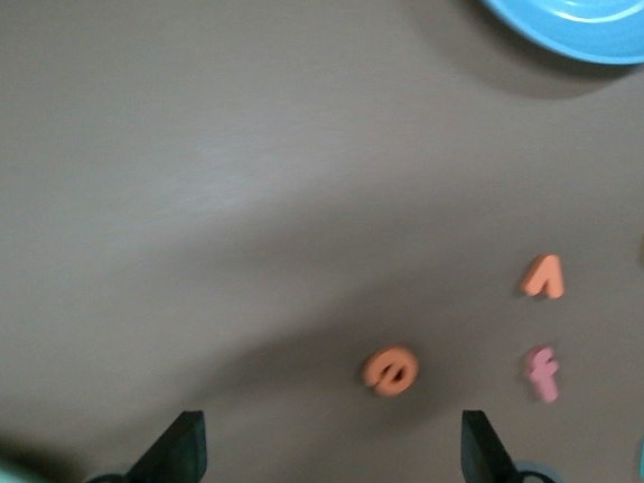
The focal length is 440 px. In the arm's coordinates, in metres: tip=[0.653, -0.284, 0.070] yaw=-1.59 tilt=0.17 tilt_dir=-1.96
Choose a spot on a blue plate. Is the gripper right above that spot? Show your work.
Blue plate: at (594, 21)
Going straight down, the gripper lands at: (321, 348)
Offset right in the image ~ 0.159 m
Offset up in the image ~ 0.178 m
Image right, in the arm's axes = (cos(yaw), sin(yaw)) = (cos(-1.59), sin(-1.59)) = (-0.019, -1.000)
Image up, in the arm's axes = (-sin(yaw), cos(yaw)) = (1.000, -0.019)
Move = offset right * image right + offset up * image up = 0.159 * (-0.019, -1.000) + 0.178 * (1.000, -0.019) = (0.175, -0.162) m
Target = tip + move = (0.653, -0.284) + (0.175, -0.162) = (0.828, -0.446) m
Distance to move = sqrt(0.175**2 + (-0.162)**2) = 0.238 m
Lined up (within 0.02 m)? 0.238 >= 0.02, so no
